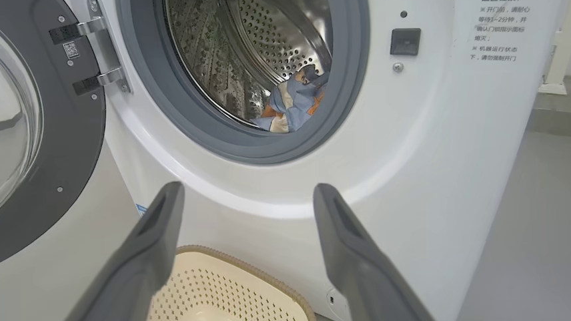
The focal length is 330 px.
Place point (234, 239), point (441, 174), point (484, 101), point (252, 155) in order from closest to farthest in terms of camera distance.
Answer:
point (484, 101)
point (441, 174)
point (252, 155)
point (234, 239)

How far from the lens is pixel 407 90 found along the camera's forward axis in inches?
12.00

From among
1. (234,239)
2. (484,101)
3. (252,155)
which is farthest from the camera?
(234,239)

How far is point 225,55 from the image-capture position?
666 mm

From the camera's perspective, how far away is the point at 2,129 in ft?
1.191

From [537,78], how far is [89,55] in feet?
1.599

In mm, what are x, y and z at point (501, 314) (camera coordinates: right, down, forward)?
(335, 240, 562)

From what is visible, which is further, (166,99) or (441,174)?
(166,99)

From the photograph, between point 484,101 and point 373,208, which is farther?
point 373,208

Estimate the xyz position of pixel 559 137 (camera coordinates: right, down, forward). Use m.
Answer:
(0.694, -0.061, 0.903)

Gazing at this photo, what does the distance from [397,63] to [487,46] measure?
2.69 inches

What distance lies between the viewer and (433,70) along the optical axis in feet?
0.929

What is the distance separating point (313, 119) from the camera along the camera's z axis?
36.6 centimetres

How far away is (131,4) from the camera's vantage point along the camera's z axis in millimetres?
378

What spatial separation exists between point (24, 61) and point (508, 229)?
87.1cm

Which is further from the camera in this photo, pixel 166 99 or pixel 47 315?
pixel 47 315

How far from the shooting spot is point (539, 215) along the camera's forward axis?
2.392 ft

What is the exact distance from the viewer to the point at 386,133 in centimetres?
33.8

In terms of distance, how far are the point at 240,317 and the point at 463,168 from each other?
0.420 m

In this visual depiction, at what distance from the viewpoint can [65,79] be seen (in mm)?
396

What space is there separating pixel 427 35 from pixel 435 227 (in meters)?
0.192

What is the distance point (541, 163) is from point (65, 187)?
1021mm

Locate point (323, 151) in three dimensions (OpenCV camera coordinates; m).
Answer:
(0.043, -0.011, 0.388)
